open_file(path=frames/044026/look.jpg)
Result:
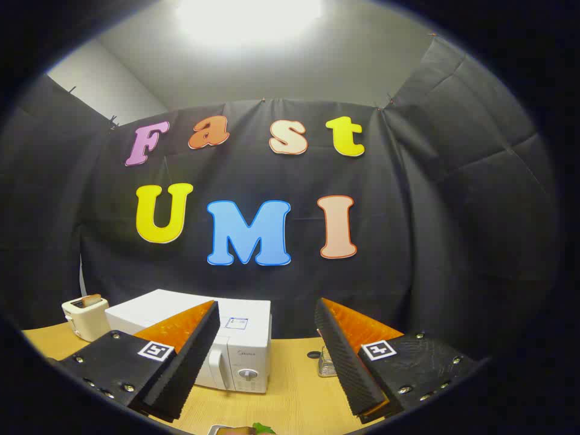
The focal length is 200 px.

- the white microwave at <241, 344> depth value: 0.281 m
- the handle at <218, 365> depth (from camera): 0.243 m
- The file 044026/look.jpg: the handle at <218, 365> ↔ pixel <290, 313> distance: 0.487 m
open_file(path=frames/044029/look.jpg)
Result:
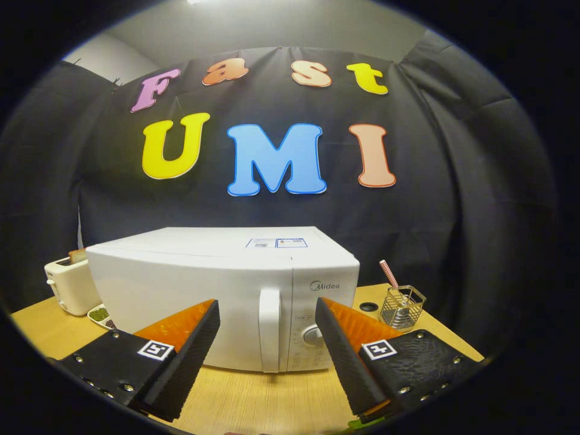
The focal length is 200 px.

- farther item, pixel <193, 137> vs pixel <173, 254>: pixel <193, 137>
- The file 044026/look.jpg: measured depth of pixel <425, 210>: 0.634 m
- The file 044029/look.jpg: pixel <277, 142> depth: 0.631 m
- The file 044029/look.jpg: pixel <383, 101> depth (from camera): 0.637 m
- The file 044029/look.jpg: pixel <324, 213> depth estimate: 0.642 m
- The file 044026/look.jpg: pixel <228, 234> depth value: 0.738 m
